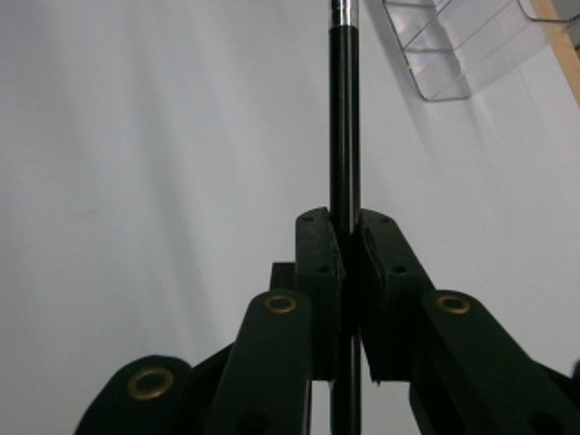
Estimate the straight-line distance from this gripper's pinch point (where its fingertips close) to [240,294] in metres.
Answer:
0.09

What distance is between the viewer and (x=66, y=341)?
159 millimetres

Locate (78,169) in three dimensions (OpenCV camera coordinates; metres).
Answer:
(-0.094, -0.022, 0.180)

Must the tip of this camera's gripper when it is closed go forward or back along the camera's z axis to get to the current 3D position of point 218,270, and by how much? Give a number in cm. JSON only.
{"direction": "forward", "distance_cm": 7.9}

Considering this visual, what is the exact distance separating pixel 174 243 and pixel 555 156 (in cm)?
32.5

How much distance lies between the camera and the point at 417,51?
10.79 inches

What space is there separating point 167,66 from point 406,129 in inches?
6.21

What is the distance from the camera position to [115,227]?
0.18 metres

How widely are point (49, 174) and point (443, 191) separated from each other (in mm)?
228

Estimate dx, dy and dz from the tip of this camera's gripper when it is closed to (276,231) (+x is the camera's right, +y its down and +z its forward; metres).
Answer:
(-0.021, 0.001, 0.097)

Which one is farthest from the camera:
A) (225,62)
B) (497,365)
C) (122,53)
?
(225,62)

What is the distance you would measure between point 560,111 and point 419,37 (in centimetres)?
18.3

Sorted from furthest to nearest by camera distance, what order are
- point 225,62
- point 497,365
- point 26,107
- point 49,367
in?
point 225,62
point 26,107
point 49,367
point 497,365

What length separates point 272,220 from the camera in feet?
0.69

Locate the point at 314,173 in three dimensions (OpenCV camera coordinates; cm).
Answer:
(1.4, -2.6, 22.9)

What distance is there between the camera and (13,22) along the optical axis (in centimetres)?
18.7

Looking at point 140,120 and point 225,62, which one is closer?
point 140,120

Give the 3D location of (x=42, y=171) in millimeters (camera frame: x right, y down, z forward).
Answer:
(-107, -20, 174)

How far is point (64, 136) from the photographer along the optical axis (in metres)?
0.18

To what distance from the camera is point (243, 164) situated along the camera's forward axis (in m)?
0.21

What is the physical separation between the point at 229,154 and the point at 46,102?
8.6cm

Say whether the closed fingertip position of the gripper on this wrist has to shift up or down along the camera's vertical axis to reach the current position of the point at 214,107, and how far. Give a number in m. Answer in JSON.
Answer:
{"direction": "up", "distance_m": 0.066}

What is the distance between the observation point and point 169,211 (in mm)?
190

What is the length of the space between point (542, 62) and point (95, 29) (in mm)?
383

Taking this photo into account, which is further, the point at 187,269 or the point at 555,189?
the point at 555,189

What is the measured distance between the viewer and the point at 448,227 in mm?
258

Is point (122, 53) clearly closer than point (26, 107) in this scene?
No
